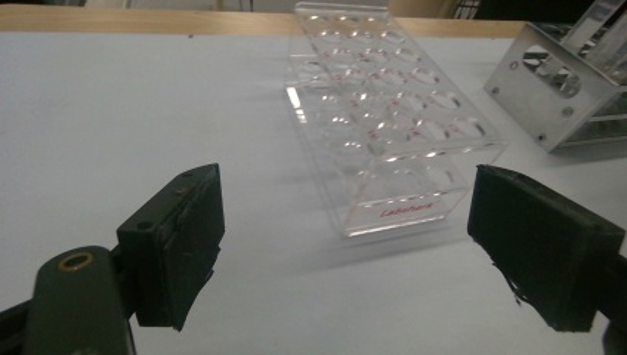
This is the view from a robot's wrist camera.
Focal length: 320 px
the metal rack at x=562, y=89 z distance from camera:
27.3 centimeters
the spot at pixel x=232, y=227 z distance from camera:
18.8 centimeters
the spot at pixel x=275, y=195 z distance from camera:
20.9 centimeters
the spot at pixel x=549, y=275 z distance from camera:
7.4 centimeters
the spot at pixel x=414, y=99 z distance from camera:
18.4 centimeters
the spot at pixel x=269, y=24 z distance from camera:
40.7 centimeters
